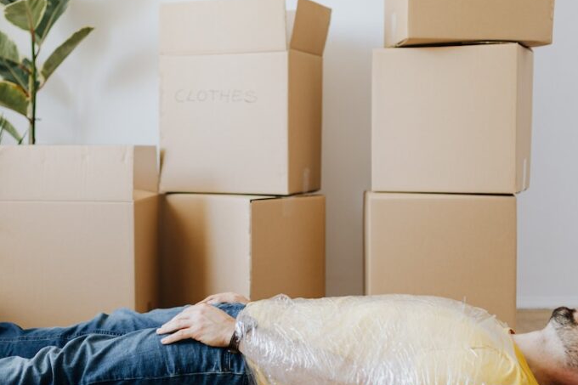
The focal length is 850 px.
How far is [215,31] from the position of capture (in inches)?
98.5

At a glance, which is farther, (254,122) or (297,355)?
(254,122)

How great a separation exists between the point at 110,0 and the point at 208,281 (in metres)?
1.14

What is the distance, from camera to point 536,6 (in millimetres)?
2345

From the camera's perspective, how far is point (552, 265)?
10.2 ft

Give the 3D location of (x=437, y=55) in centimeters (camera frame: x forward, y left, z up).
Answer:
(240, -41, 38)

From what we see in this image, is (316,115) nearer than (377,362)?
No

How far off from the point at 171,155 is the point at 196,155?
8 cm

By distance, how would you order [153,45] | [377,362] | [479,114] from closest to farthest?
[377,362]
[479,114]
[153,45]

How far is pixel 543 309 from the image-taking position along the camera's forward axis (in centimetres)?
308

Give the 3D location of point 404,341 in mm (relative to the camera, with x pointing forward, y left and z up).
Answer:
(1643, -219, -285)

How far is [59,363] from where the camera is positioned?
5.51 ft

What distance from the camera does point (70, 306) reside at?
233 cm

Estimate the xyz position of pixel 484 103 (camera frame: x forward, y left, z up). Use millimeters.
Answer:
(2385, -533, 243)

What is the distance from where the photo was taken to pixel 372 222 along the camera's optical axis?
2.42 metres

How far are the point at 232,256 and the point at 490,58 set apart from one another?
899 millimetres

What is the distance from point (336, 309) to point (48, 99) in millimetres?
1691

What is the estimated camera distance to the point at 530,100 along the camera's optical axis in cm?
261

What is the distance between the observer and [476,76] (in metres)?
2.38

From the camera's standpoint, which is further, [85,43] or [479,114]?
[85,43]

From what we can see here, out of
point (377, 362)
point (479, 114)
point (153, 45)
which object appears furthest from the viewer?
point (153, 45)

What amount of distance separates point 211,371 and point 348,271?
1431mm

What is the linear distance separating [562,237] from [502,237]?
817 mm
